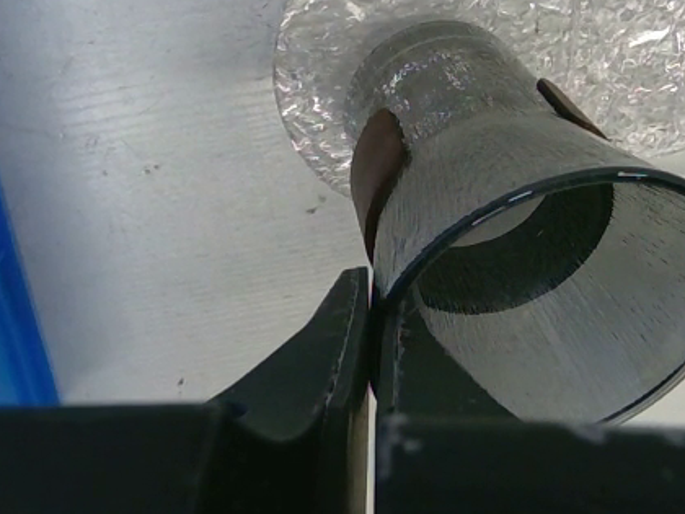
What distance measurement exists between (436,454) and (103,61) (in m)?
0.205

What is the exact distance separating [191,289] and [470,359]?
13.1cm

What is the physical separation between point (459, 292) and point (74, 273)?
14.9cm

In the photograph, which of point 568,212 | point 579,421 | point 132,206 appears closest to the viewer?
point 579,421

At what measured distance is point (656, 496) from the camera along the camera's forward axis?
3.1 cm

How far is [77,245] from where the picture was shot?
242 mm

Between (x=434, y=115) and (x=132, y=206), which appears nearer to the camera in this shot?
(x=434, y=115)

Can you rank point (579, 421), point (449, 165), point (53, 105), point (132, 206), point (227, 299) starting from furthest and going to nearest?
point (227, 299), point (132, 206), point (53, 105), point (579, 421), point (449, 165)

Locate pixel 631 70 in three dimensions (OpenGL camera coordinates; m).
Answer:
(0.111, 0.072, -0.234)

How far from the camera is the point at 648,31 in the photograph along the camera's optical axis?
0.226 meters

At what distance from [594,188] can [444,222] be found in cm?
7.2

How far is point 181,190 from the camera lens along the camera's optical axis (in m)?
0.236

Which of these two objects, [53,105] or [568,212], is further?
[53,105]

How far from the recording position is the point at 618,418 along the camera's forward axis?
0.509 feet

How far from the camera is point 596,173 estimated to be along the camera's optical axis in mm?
109

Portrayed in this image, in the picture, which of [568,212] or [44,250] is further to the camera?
[44,250]

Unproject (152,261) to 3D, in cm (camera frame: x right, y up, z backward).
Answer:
(-7.1, -0.2, -25.1)

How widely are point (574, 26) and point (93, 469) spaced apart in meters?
0.231

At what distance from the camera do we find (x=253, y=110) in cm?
22.3

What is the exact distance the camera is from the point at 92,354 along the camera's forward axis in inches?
10.64

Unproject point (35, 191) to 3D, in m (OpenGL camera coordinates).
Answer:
(-0.105, 0.023, -0.229)

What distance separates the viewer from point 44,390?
26.5cm

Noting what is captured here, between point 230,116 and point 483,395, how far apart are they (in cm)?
16.6
